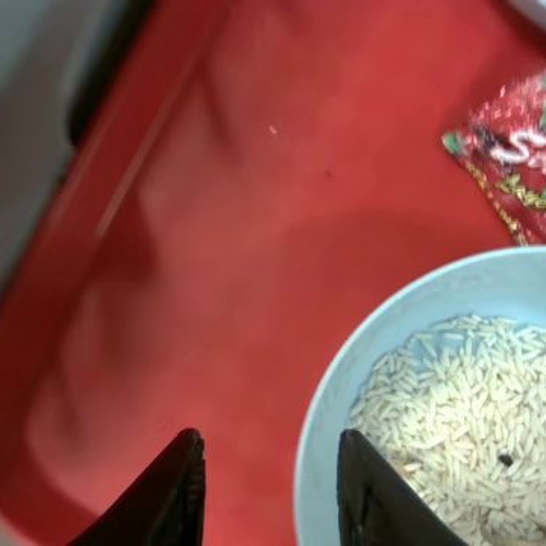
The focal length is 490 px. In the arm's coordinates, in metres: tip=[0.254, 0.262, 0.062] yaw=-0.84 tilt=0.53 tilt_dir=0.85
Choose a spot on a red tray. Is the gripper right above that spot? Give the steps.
Red tray: pixel (238, 228)
Spot straight below the gripper: (285, 396)
Error right in the image: about -0.016 m
Error up in the image: about 0.057 m
Image right, in the arm's axes = (cos(yaw), sin(yaw)) = (cos(-0.84), sin(-0.84)) = (0.667, -0.745)
Image up, in the arm's axes = (-sin(yaw), cos(yaw)) = (0.745, 0.667)
Move = error right * image right + error up * image up = -0.016 * (0.667, -0.745) + 0.057 * (0.745, 0.667) = (0.032, 0.050) m
New position = tip + move = (0.254, 0.262) + (0.032, 0.050) = (0.286, 0.312) m
Length of the move = sqrt(0.032^2 + 0.050^2) = 0.059 m
Lined up (within 0.02 m)? 0.059 >= 0.02, so no
